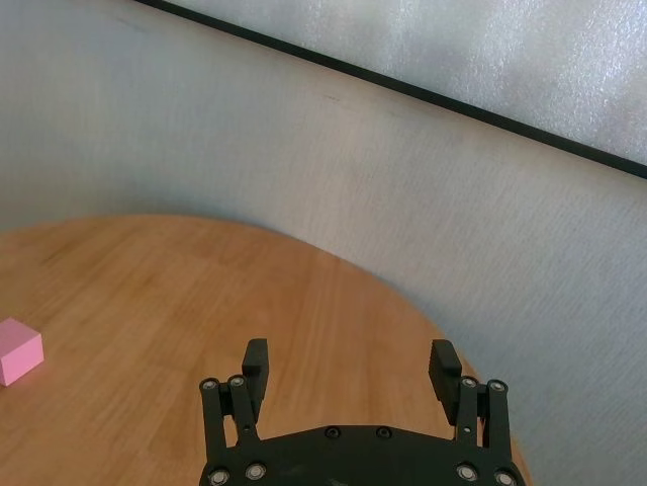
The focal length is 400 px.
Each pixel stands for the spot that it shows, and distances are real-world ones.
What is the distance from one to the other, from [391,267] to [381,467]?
46.4cm

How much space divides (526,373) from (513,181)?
0.268 meters

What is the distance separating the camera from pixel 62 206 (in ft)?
2.457

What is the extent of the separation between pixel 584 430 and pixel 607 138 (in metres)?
0.398

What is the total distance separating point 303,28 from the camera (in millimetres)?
453

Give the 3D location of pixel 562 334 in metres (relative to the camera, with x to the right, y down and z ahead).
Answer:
(0.304, 0.113, 0.502)

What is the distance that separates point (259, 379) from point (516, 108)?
0.390m

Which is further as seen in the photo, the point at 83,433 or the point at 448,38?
the point at 448,38

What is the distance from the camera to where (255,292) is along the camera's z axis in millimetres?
462

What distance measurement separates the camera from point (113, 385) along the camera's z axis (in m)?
0.315

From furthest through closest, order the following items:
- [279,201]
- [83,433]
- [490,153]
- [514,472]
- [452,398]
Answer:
[279,201] → [490,153] → [83,433] → [452,398] → [514,472]

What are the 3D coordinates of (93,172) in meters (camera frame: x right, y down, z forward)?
(-0.403, -0.127, 0.694)

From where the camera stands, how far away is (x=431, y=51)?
0.416 meters

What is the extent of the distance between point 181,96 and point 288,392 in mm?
444

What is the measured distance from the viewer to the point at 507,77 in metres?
0.399

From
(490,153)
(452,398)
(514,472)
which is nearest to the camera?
(514,472)

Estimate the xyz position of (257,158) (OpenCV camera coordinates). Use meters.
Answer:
(-0.094, -0.123, 0.567)

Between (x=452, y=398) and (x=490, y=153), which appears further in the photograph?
(x=490, y=153)

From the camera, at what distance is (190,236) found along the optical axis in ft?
1.717

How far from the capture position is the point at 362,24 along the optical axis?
43.0 centimetres

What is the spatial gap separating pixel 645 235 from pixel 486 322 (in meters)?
0.203

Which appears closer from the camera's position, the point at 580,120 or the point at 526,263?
the point at 580,120

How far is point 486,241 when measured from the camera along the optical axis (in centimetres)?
49.3
